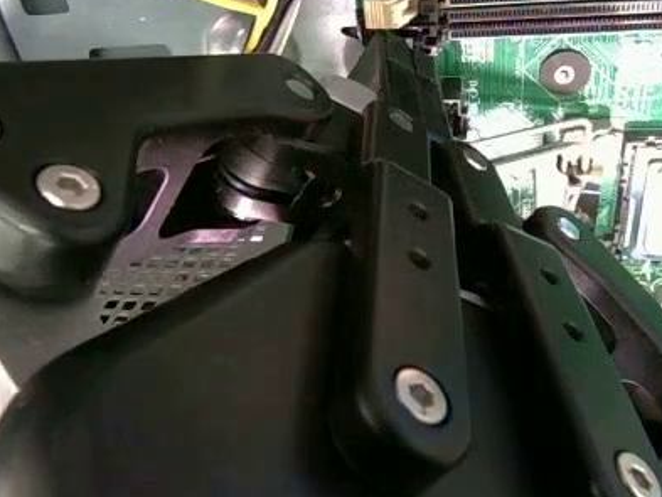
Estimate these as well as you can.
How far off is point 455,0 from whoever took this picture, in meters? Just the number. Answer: 0.149
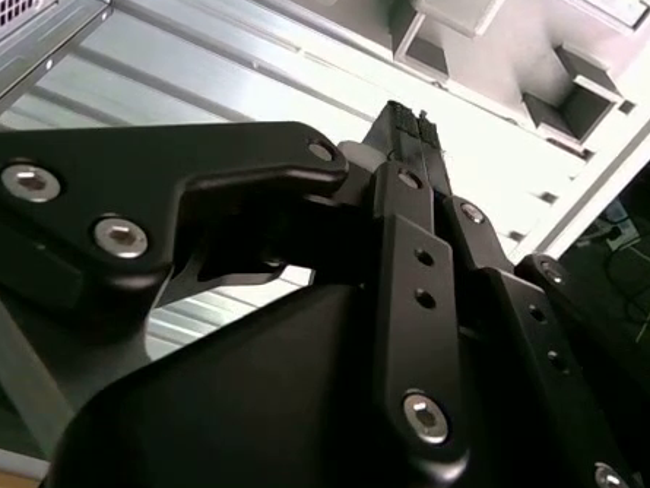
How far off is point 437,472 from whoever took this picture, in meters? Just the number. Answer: 0.064
